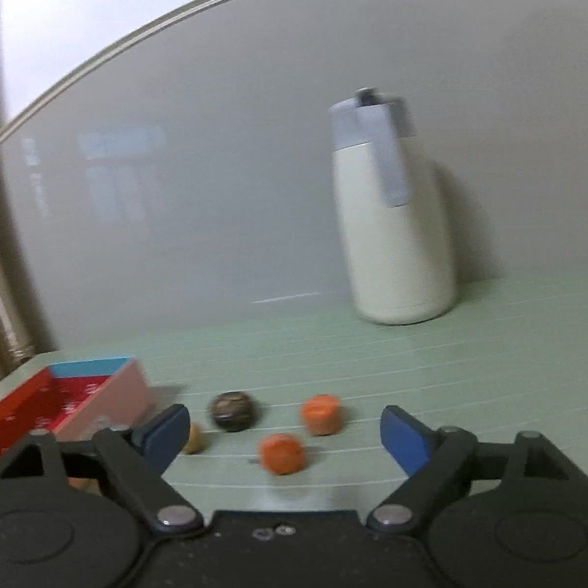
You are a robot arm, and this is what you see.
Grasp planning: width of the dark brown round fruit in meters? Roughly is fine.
Around 0.04m
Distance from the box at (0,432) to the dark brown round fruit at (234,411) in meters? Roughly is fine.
Around 0.30m
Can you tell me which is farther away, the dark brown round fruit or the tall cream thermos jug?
The tall cream thermos jug
